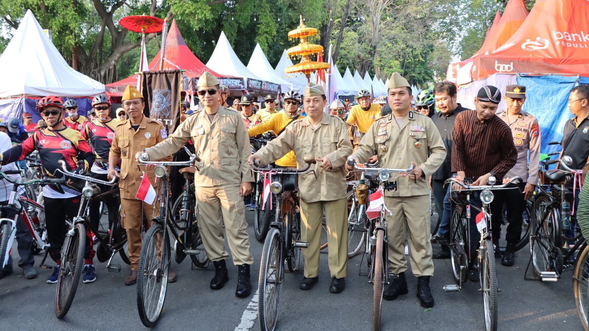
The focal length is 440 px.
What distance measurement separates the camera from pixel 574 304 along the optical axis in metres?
4.01

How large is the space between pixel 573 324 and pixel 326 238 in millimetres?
2990

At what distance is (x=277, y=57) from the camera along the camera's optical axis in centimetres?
2845

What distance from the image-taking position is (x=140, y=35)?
24.4 metres

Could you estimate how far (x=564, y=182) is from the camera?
4168 mm

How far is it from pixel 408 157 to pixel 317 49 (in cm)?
877

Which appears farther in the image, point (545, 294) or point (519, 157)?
point (519, 157)

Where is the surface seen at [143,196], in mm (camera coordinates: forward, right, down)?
(3902, -1340, 278)

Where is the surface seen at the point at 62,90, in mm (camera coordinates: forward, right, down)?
(13633, -7203, -2338)

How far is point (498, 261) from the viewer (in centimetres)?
520

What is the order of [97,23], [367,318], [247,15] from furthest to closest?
[97,23], [247,15], [367,318]

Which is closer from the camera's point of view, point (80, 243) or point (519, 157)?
point (80, 243)

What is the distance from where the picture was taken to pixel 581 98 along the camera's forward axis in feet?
15.6

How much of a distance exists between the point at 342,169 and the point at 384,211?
76cm

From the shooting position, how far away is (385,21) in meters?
32.4

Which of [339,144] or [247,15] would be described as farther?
[247,15]

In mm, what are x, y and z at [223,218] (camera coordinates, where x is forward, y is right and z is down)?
(4430, -713, 534)

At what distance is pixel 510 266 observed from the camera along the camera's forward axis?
5.05 m

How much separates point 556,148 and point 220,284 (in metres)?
7.95

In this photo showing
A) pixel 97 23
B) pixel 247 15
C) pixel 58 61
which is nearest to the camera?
pixel 58 61

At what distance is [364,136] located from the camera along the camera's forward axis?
417cm

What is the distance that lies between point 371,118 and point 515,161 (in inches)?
145

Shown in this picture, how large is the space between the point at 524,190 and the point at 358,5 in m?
28.8
